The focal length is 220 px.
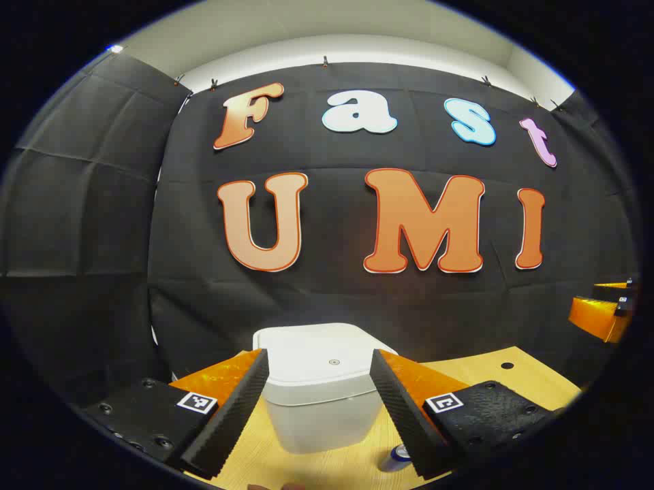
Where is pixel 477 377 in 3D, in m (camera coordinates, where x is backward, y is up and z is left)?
(-0.475, -0.502, -0.526)

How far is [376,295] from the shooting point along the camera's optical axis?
64.3 centimetres

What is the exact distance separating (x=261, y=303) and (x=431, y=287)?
0.57 meters

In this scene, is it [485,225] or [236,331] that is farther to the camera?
[236,331]

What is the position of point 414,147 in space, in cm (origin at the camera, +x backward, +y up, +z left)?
(-59.9, 35.6, -28.3)

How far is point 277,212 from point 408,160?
0.45 metres

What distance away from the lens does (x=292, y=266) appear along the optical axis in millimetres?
675

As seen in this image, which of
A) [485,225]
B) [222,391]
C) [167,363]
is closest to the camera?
[222,391]

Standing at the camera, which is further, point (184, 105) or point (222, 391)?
point (184, 105)

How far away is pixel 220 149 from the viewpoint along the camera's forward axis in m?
0.69

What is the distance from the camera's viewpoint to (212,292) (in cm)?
69.9

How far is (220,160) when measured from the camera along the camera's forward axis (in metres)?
0.69

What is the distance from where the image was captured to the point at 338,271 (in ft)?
2.13

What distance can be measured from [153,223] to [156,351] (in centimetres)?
62.2

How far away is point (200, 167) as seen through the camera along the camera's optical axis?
0.70 metres

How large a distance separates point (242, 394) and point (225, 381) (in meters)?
0.01

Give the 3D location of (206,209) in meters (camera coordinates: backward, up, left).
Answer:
(-0.705, 0.153, 0.437)

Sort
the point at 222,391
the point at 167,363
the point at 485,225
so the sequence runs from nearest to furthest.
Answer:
the point at 222,391 < the point at 485,225 < the point at 167,363

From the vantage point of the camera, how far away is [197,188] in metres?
0.70

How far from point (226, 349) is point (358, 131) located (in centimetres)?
107.4

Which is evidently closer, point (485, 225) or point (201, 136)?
point (485, 225)

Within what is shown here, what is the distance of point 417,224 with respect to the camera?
1.961ft

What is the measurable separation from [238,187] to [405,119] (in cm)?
63.0
